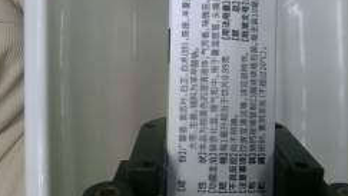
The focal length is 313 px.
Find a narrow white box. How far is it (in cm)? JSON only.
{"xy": [222, 88], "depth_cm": 8.5}
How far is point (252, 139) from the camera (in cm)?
8.5
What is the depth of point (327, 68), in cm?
22.7
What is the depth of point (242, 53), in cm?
8.5
